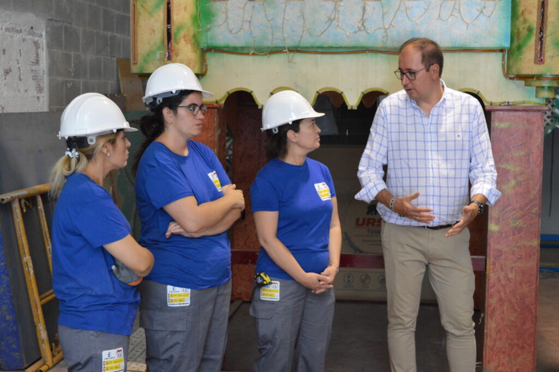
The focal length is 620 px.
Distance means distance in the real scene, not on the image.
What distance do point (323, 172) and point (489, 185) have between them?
87cm

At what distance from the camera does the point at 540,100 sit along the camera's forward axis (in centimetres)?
354

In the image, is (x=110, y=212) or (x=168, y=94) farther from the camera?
(x=168, y=94)

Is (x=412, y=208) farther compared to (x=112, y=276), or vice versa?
(x=412, y=208)

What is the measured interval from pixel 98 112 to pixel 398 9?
6.26 ft

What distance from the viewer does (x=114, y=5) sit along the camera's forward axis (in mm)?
5895

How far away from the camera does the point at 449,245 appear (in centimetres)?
327

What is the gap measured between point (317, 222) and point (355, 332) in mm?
2244

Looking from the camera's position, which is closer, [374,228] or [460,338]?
[460,338]

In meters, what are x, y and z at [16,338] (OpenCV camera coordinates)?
(-1.62, 0.94, 3.80)

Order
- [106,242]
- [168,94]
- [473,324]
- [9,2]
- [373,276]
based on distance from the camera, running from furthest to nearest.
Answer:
[373,276] > [9,2] > [473,324] > [168,94] > [106,242]

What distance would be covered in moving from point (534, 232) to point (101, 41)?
13.2 ft

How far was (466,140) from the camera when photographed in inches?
129

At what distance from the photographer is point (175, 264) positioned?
2.71 m

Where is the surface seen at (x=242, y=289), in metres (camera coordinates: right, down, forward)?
(-0.33, 0.92, 5.47)

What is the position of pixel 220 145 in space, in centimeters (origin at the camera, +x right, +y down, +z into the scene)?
(-38, -26, 395)

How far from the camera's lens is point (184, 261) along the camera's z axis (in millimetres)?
2711

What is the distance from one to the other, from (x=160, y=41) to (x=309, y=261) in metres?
1.59

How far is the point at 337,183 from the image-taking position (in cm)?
564

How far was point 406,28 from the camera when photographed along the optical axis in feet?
11.6

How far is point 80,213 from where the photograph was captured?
2297mm

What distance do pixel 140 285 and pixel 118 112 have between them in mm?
779

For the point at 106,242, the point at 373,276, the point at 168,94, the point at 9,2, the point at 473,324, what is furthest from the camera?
the point at 373,276
